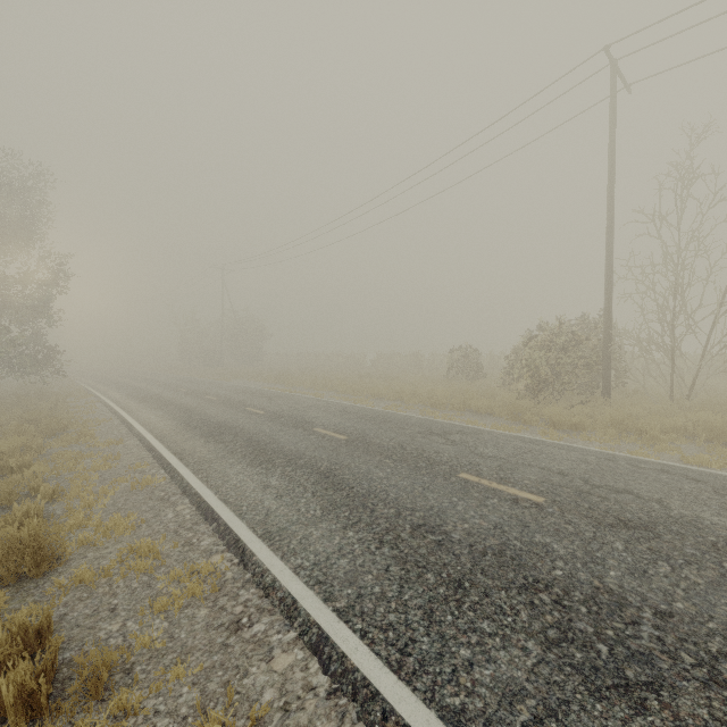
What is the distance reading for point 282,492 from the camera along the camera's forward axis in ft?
20.6

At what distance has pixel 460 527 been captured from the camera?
15.8ft

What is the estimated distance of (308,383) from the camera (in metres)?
21.6

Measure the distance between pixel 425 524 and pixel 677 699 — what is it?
9.13ft

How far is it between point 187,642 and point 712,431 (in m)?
11.5

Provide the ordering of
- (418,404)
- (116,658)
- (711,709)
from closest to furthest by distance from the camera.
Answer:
(711,709) → (116,658) → (418,404)

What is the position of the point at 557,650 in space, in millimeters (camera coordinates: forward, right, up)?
(2947, 1570, -2326)

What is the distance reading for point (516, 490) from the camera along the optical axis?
5844 millimetres

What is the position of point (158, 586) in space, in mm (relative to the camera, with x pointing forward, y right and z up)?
(4195, -2366, -2576)

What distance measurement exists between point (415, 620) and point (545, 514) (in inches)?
105

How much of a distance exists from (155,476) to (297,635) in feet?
19.3

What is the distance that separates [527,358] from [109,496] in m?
12.6

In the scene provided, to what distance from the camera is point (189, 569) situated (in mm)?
4480

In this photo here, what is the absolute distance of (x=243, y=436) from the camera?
10016 mm

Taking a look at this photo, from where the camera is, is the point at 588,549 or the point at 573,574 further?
the point at 588,549

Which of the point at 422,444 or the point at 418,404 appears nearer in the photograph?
the point at 422,444

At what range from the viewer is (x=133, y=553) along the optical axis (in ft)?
16.3

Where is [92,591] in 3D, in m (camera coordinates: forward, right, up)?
(4.23, -3.16, -2.65)

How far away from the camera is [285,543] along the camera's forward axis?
15.6 ft

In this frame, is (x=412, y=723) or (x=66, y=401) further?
(x=66, y=401)

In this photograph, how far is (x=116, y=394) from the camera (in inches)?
818

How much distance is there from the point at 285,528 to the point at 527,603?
10.3 ft

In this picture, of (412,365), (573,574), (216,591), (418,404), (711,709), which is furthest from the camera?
(412,365)
